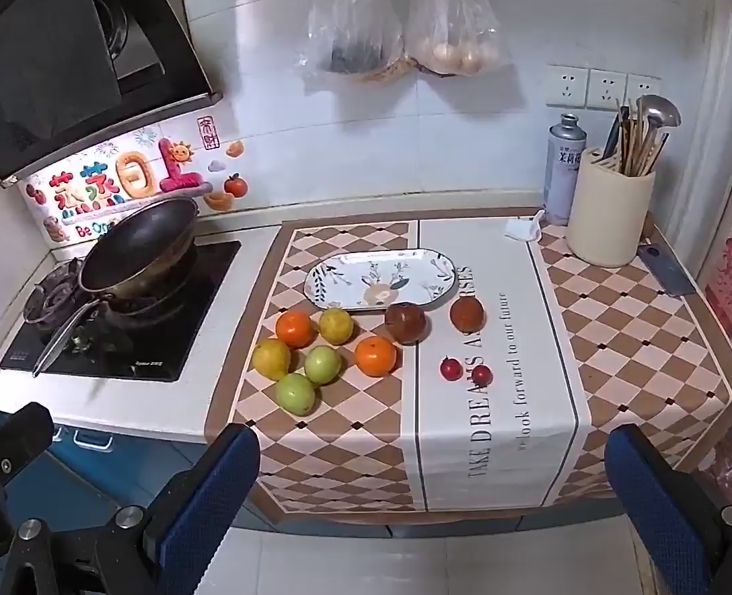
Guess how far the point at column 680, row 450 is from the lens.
The camera is 54.4 cm from the point at column 680, row 450.
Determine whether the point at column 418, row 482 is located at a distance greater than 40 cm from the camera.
Yes.
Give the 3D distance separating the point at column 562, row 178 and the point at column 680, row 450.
roughly 58.4 cm
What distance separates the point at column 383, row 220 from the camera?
92.7 cm.
